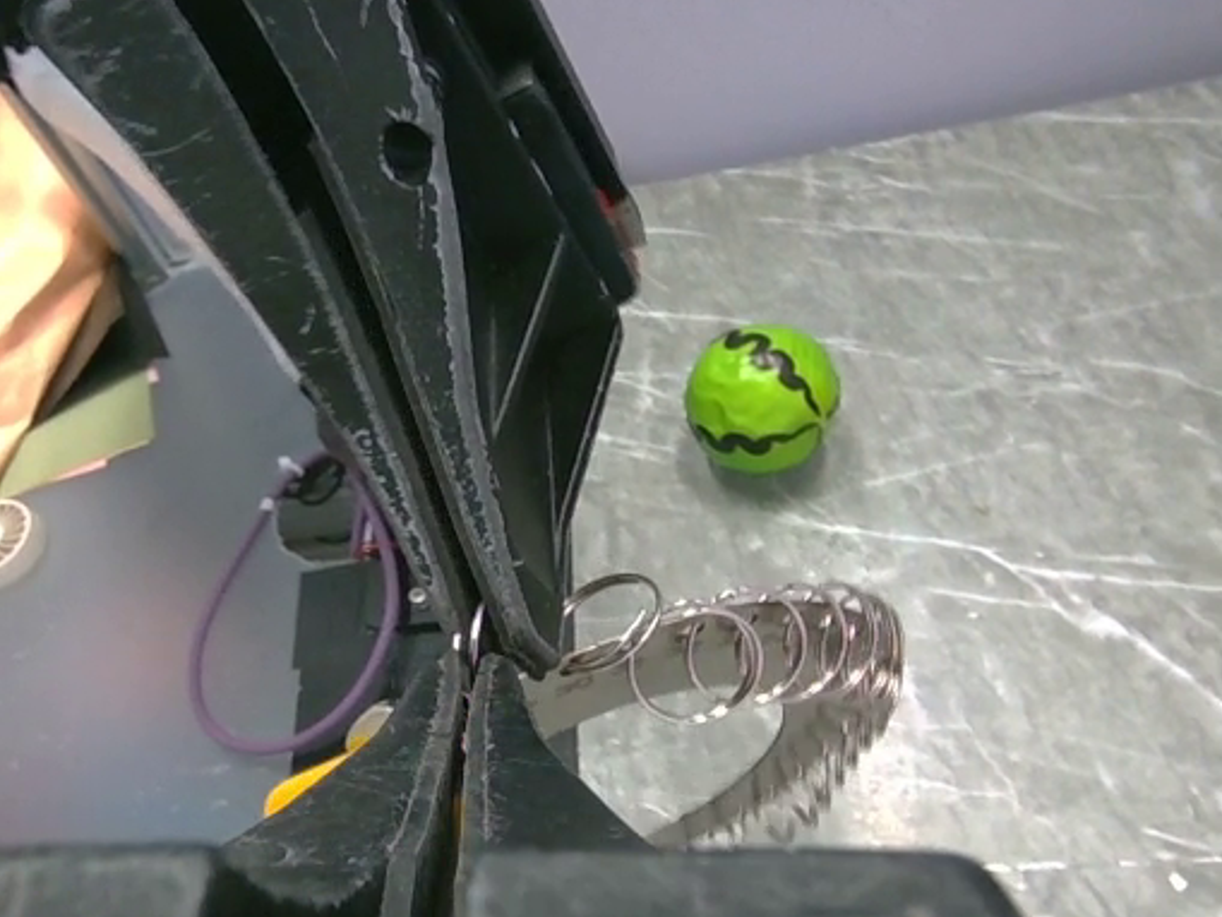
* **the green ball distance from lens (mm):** 487
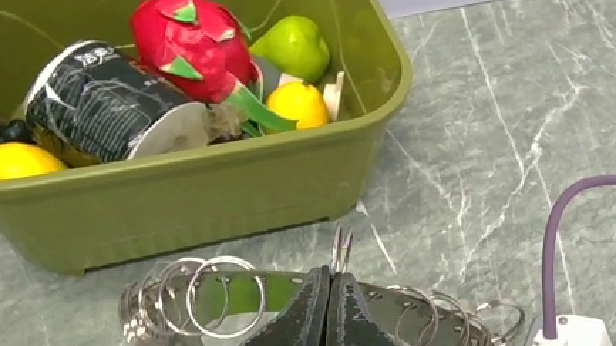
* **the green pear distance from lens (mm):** 598
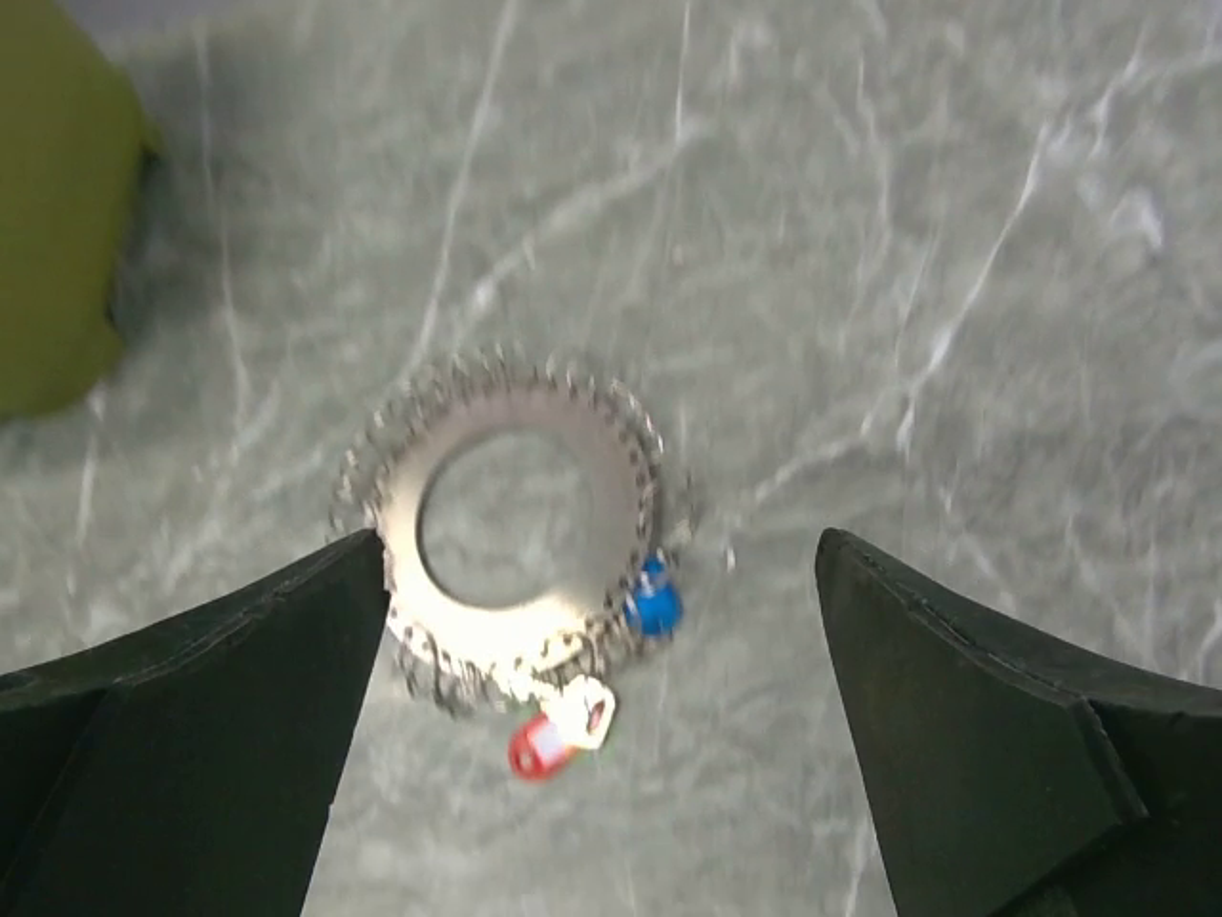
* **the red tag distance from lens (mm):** 306
